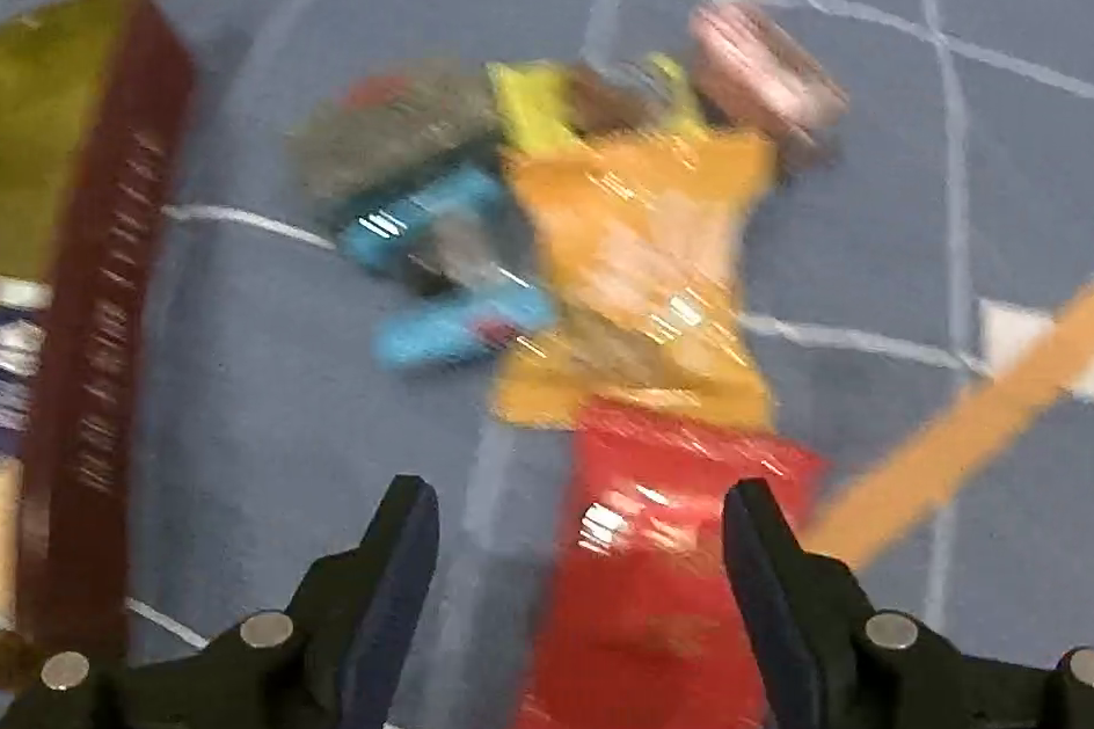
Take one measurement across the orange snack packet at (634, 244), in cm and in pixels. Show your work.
Real span ≈ 7.0 cm
Edge pixels: (633, 404), (635, 134)
Span in the image = sqrt((635 - 633)^2 + (404 - 134)^2) = 270 px
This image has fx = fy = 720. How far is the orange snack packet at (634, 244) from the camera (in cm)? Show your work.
Depth = focal length * real span / span in the image = 720 * 7.0 / 270 = 18.7 cm
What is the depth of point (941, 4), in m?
0.235
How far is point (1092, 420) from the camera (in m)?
0.170
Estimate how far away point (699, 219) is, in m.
0.178
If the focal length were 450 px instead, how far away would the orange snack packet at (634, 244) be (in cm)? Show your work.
Depth = focal length * real span / span in the image = 450 * 7.0 / 270 = 11.7 cm
